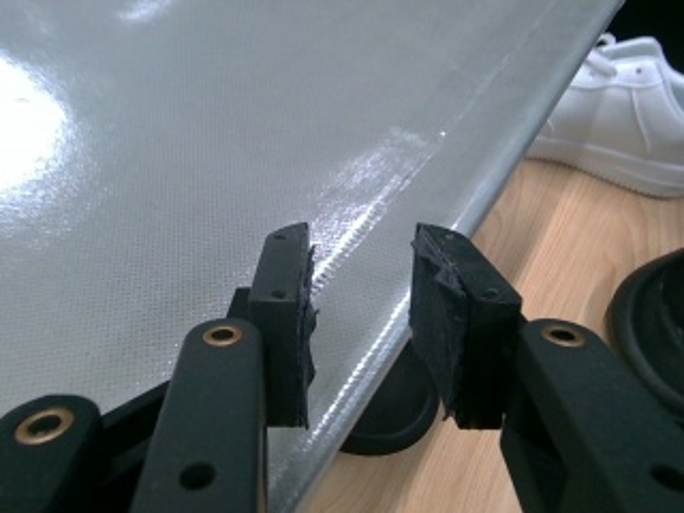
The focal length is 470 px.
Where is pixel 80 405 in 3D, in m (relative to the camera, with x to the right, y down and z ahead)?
(-0.035, 0.020, 0.059)

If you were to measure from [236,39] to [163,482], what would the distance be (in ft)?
0.634

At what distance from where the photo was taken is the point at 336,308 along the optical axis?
0.402ft

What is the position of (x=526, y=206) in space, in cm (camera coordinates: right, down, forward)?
(16.8, -4.6, 43.2)

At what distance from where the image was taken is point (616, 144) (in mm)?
423

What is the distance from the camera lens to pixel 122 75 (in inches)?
7.13

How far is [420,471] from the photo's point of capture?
0.294 m

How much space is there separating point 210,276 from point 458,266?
0.076m

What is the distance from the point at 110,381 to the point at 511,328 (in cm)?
9.0

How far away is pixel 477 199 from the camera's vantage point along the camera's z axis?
6.24 inches

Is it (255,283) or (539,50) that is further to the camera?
(539,50)

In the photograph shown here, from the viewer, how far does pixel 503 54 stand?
0.690 ft

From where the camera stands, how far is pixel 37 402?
59 millimetres

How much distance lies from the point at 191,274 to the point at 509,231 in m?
0.338

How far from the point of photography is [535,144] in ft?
1.473

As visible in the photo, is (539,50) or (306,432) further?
(539,50)

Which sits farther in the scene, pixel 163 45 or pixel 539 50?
pixel 539 50

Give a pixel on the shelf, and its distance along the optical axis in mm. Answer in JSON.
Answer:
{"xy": [78, 214], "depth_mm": 146}
